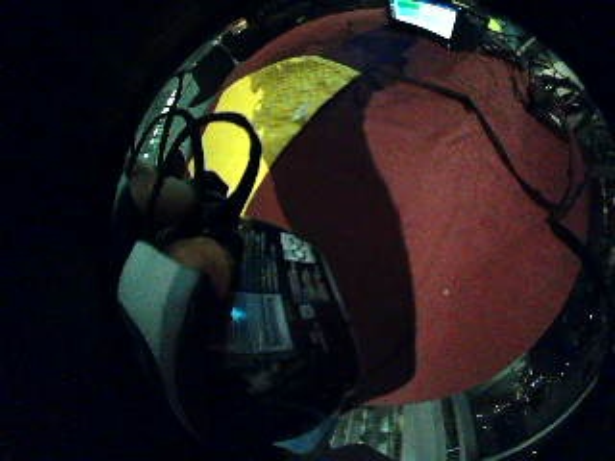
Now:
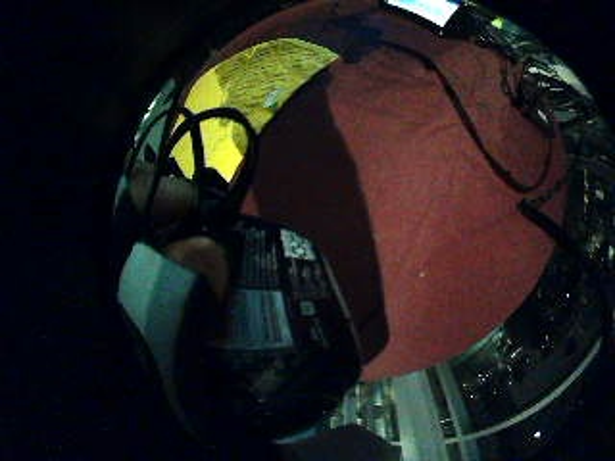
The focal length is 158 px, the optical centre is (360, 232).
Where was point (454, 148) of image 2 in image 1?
[475, 159]
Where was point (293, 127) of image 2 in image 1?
[319, 141]
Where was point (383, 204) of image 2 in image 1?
[406, 216]
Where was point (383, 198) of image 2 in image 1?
[406, 210]
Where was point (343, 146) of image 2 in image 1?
[366, 160]
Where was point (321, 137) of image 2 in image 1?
[346, 150]
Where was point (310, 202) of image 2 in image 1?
[333, 213]
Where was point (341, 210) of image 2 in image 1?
[363, 222]
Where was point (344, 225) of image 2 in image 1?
[367, 238]
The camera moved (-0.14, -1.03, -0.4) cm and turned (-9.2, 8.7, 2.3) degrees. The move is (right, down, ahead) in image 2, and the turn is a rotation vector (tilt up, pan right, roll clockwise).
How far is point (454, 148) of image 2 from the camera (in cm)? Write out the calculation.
In image 1: (475, 159)
Lens distortion: too large to triangulate
Depth by eye ≈ 10.3 cm
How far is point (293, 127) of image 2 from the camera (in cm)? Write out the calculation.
In image 1: (319, 141)
Lens distortion: too large to triangulate
Depth by eye ≈ 11.2 cm
